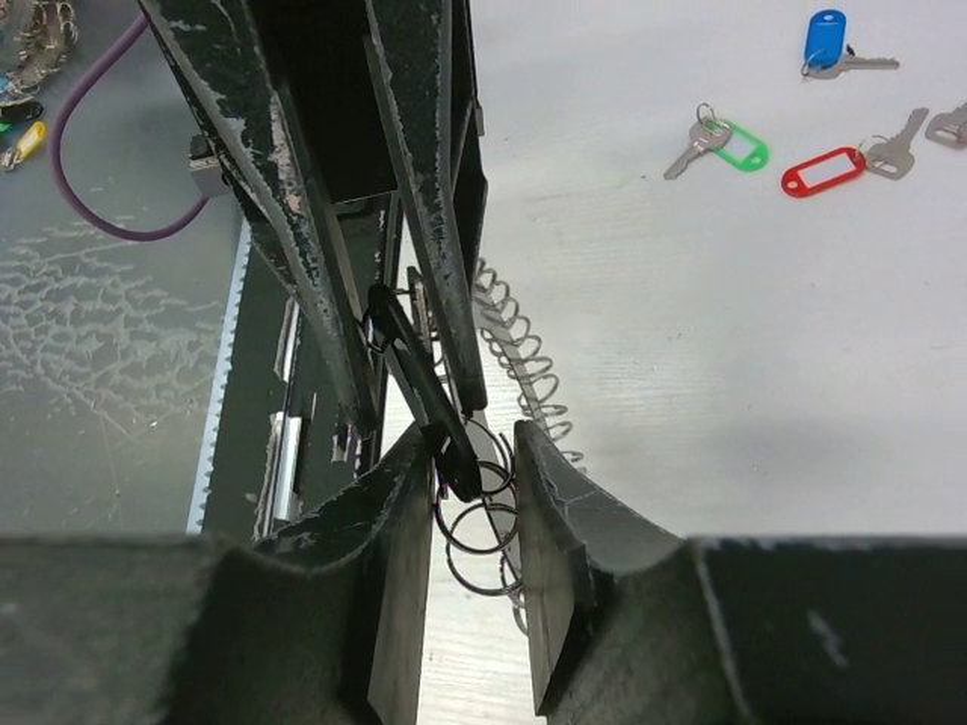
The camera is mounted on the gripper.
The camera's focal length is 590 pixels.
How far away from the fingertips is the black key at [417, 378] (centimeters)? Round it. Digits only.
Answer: 3
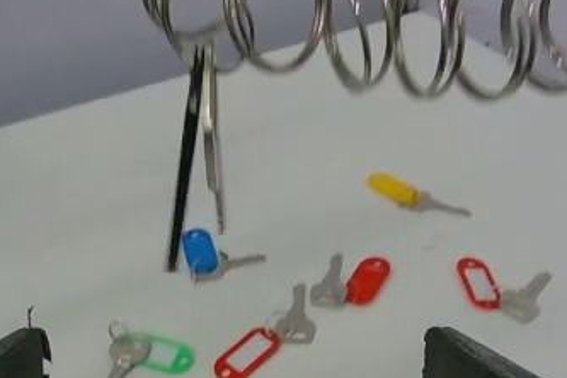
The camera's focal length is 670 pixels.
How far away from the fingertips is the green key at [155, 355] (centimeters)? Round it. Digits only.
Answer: 28
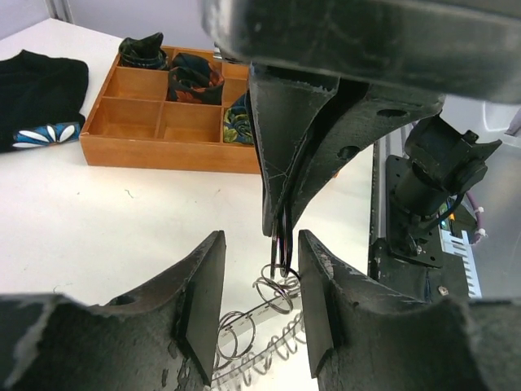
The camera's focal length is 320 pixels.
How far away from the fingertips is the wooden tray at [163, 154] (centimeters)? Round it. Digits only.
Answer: 30
